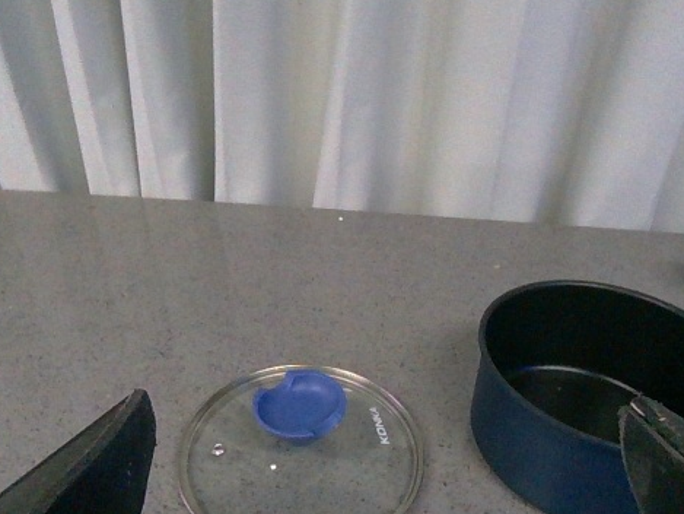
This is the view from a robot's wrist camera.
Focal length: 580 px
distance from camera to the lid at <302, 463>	388 mm.
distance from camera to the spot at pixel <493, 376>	359 mm.
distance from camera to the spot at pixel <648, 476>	91 mm.
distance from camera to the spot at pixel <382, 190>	757 mm.
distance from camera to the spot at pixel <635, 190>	715 mm.
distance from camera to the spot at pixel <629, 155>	691 mm.
